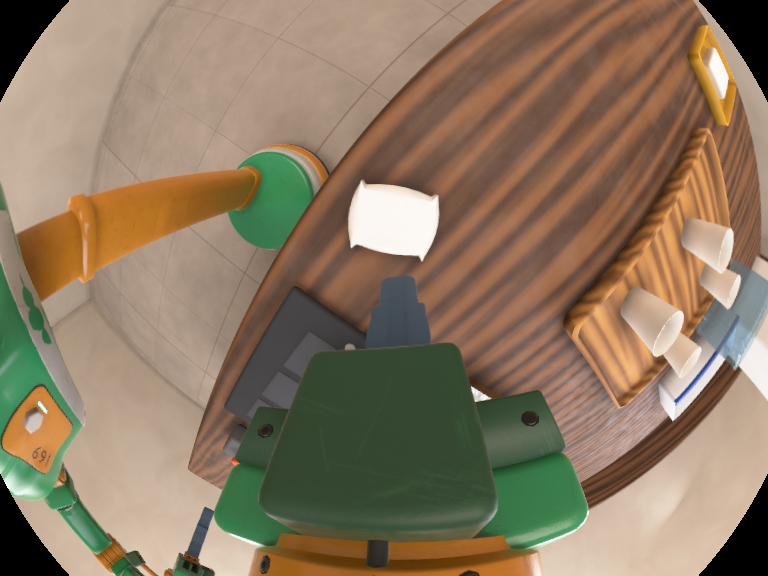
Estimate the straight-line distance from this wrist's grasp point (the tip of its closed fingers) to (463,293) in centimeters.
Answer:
14.8

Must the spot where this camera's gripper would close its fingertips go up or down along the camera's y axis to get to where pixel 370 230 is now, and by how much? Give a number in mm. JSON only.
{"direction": "up", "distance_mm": 56}

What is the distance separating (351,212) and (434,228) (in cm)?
8.3

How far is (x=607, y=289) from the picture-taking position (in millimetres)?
244

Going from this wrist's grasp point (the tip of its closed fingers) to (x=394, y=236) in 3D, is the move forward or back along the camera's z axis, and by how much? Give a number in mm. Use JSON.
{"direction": "forward", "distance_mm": 80}

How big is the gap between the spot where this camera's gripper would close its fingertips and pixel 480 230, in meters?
0.143

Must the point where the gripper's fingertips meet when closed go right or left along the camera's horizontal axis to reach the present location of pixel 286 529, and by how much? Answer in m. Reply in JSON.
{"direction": "left", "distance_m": 0.029}

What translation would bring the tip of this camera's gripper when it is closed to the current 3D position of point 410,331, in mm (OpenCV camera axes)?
(1, 18, -61)

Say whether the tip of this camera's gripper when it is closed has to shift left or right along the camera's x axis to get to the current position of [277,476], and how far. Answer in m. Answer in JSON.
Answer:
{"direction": "left", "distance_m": 0.024}

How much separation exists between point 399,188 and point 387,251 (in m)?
0.065

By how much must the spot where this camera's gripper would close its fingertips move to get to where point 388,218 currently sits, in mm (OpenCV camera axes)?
(-6, -67, 72)

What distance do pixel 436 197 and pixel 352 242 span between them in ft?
0.307

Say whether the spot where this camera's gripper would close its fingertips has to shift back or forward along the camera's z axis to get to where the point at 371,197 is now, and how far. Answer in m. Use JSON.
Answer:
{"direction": "forward", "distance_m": 0.064}

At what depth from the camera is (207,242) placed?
1.065m

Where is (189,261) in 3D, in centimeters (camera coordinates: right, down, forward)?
(-105.9, -14.4, 111.5)

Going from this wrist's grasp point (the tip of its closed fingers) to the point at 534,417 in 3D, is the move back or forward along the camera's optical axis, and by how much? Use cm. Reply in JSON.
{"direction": "back", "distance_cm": 11.9}

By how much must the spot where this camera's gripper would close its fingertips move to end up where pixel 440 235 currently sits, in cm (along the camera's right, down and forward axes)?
(5.0, -5.5, 9.4)

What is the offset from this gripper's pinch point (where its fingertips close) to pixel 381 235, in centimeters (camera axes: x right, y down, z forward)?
(-1.2, -5.2, 8.0)

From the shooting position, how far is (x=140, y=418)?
3.946ft

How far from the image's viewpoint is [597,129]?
0.617ft
